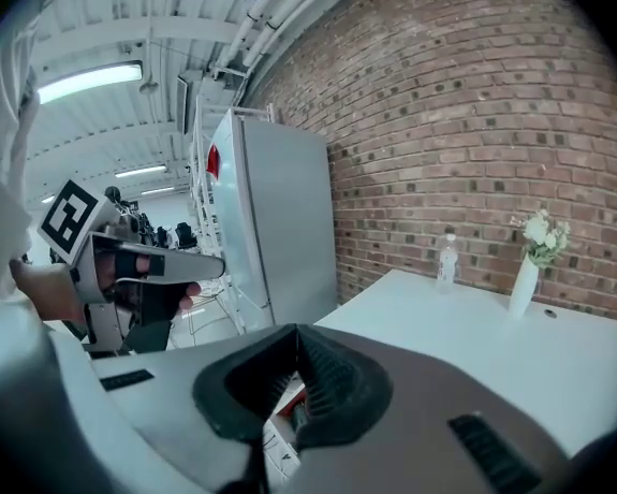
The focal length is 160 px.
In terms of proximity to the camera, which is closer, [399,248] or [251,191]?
[251,191]

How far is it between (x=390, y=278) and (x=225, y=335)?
4.848 ft

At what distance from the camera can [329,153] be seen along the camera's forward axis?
2.973ft

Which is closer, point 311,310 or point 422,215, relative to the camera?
point 422,215

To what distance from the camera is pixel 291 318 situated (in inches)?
32.16

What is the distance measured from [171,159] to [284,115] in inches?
140.28

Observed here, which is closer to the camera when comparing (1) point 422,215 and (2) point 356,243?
(1) point 422,215

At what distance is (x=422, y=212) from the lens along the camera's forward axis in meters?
0.627

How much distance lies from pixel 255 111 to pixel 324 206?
1020 mm

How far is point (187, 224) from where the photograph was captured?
3.965 metres

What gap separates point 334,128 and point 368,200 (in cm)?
48.3

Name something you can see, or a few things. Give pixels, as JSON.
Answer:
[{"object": "white vase", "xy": [523, 286]}, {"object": "clear bottle", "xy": [446, 258]}]

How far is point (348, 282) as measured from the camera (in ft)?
3.491

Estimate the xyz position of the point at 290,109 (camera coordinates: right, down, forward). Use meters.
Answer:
(-0.130, -1.079, 1.036)

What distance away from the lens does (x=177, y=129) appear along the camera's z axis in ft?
5.577

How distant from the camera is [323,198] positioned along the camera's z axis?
86.9cm

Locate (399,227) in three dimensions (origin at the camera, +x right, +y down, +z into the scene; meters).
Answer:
(0.436, -0.093, 0.724)

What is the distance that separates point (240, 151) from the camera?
53.3 centimetres
